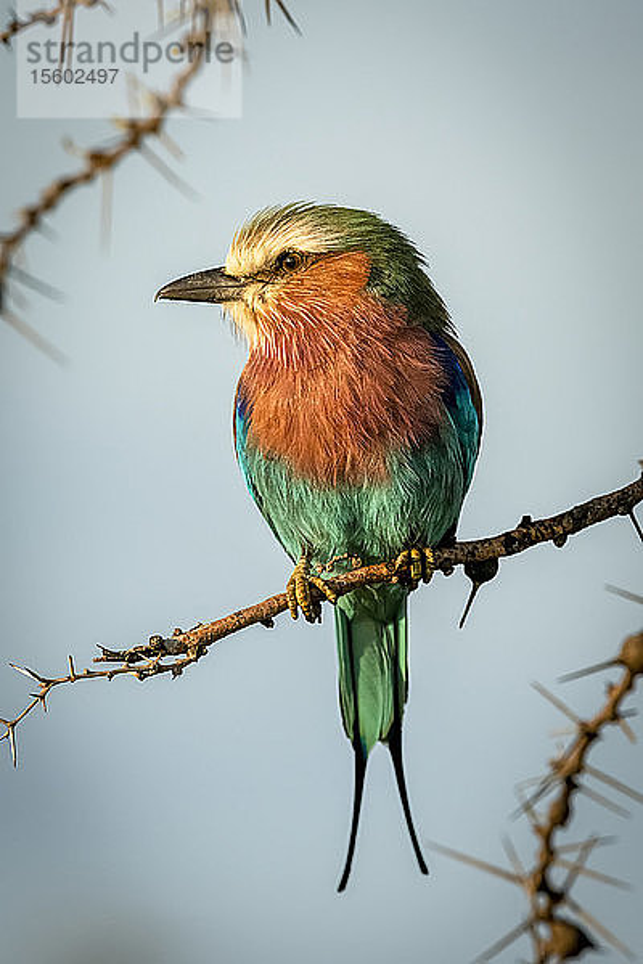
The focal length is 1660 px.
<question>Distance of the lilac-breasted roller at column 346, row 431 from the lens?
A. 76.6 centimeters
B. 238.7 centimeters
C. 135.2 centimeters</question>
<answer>A.</answer>
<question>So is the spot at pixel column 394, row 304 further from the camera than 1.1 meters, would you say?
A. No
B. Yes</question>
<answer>A.</answer>
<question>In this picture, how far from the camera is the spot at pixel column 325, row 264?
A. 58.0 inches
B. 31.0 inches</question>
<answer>B.</answer>
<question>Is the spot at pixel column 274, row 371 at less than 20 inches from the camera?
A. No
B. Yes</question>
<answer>A.</answer>
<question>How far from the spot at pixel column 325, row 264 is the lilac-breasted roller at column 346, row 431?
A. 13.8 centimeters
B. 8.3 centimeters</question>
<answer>B.</answer>
